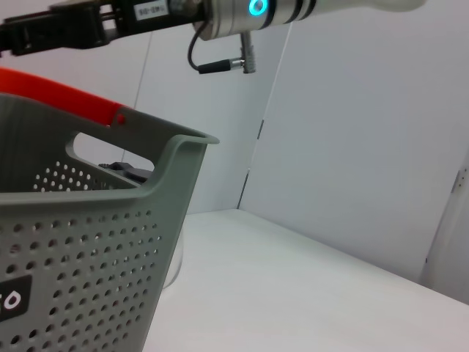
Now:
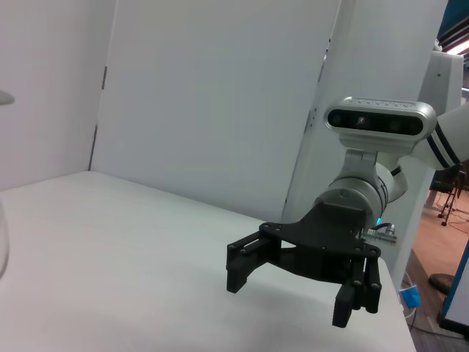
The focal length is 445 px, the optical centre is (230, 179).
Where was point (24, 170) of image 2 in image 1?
[189, 202]
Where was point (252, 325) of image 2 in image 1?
out of view
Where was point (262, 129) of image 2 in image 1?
[406, 185]
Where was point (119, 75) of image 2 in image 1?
[273, 128]
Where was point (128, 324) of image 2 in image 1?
[268, 338]
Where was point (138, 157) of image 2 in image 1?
[281, 201]
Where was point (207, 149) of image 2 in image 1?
[347, 199]
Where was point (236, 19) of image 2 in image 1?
[387, 81]
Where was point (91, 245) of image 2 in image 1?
[238, 270]
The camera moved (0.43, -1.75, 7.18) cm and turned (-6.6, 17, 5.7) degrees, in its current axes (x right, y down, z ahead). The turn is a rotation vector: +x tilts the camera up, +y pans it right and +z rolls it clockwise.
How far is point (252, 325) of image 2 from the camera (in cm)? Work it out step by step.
Match in image 1: out of view, so can't triangulate
Depth by eye ≈ 45.6 cm
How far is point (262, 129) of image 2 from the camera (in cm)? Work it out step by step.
Match in image 1: (406, 185)
Lens distortion: small
Corrected for the turn = (406, 185) rotated by (6.6, -17, -5.7) degrees = (264, 124)
Disparity in y = 124 - 129 = -5 px, too small to triangulate
Depth by eye ≈ 83.1 cm
